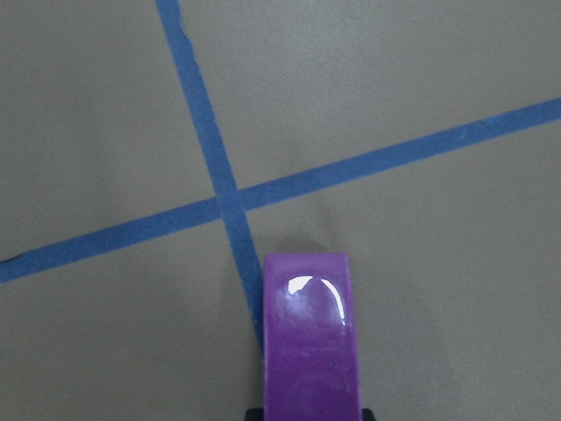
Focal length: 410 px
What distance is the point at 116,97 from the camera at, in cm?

The depth is 18.0 centimetres.

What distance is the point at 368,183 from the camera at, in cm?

The depth is 18.1 centimetres.

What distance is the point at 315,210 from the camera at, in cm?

The depth is 17.8 centimetres.

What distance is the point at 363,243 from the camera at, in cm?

The depth is 17.7 centimetres.

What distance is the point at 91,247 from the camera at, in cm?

The depth is 17.2 centimetres.

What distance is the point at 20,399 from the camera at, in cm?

The depth is 16.4 centimetres.

